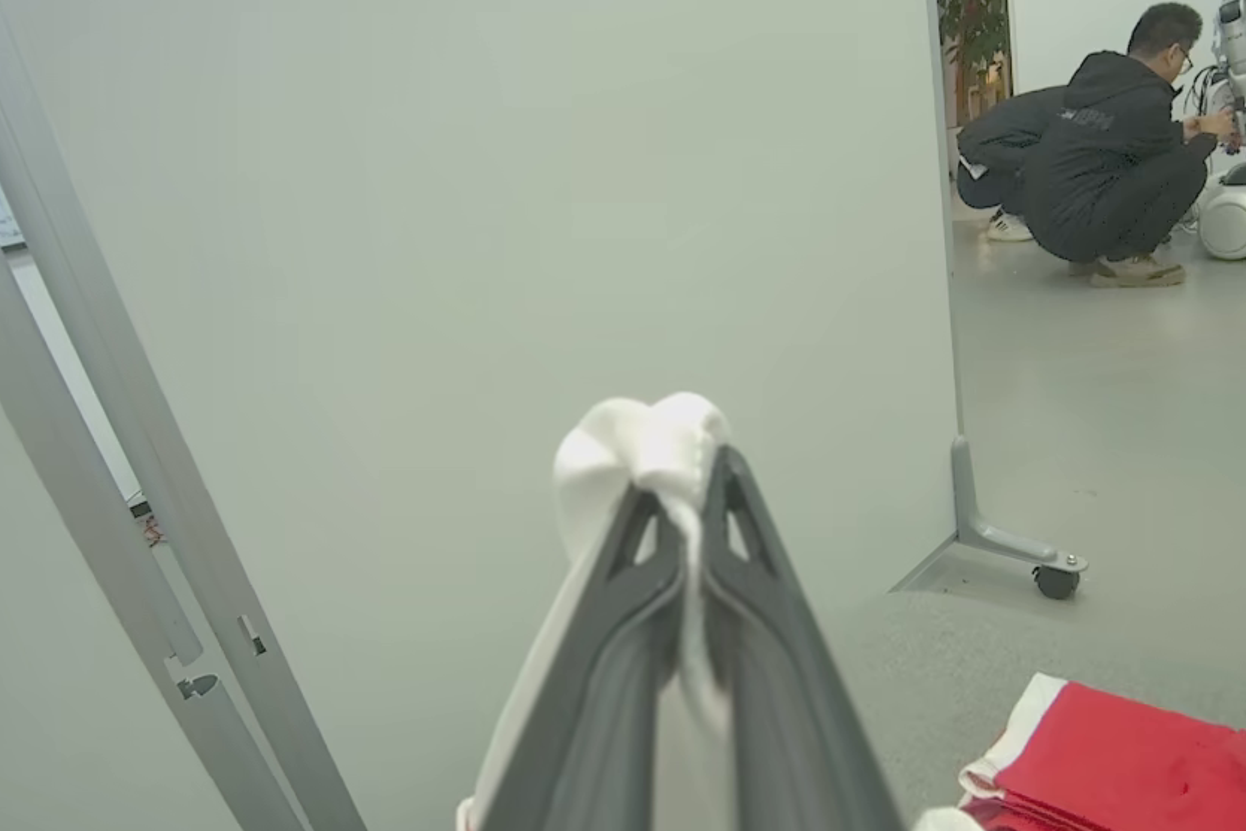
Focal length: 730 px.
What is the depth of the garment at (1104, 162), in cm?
235.7
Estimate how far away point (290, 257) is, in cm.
49.6
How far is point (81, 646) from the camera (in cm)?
46.2
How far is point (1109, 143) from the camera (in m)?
2.293
